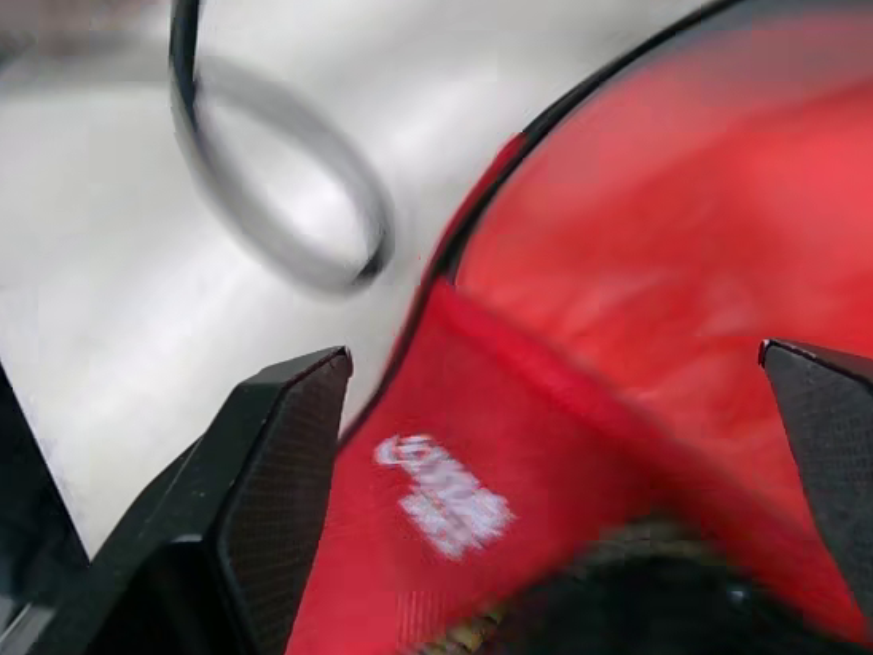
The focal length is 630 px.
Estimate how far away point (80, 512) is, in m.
0.227
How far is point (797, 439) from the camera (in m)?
0.095
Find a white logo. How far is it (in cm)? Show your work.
Position in the image: (442, 494)
Edges: (413, 523), (461, 464)
Apparent span = √((461 - 413)² + (523 - 464)²) = 76 px
Real span ≈ 1.7 cm
Distance from the camera = focal length · real span / apparent span = 630 · 1.7 / 76 = 14.1 cm
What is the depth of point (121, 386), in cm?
25.2
